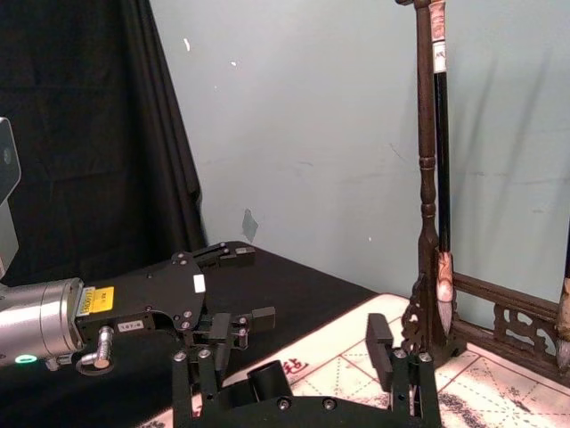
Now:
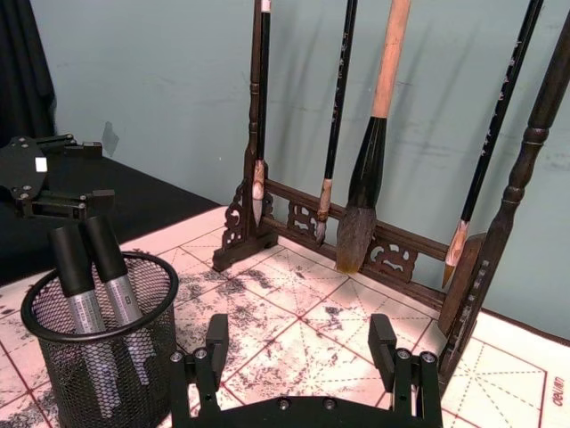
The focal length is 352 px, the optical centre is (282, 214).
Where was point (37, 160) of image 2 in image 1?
[195, 278]
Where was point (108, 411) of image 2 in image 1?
out of view
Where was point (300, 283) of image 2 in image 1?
[527, 421]
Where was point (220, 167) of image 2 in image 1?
[371, 248]
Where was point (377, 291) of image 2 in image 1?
out of view
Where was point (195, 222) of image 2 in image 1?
[352, 319]
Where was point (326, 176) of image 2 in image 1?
[566, 275]
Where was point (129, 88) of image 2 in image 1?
[266, 176]
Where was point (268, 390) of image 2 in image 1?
out of view
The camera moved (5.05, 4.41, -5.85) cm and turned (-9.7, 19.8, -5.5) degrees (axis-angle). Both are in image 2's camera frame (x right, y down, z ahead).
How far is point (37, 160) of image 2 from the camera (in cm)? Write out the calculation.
Match in image 1: (195, 278)
Lens distortion: small
Corrected for the turn = (195, 278) rotated by (9.7, -19.8, 5.5) degrees = (46, 206)
Parallax in y = 206 - 160 = 46 px
Pixels from centre = 206 - 214 = -8 px
Depth = (focal length * move down - pixels from centre * move ahead) / parallax = (352 * 4.41 - (-8) * (-5.85)) / 46 = (1552.32 - 46.8) / 46 = 1505.52 / 46 = 32.7 cm
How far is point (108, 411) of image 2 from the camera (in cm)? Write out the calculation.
Match in image 1: out of view, so can't triangulate
Depth by eye ≈ 21.3 cm
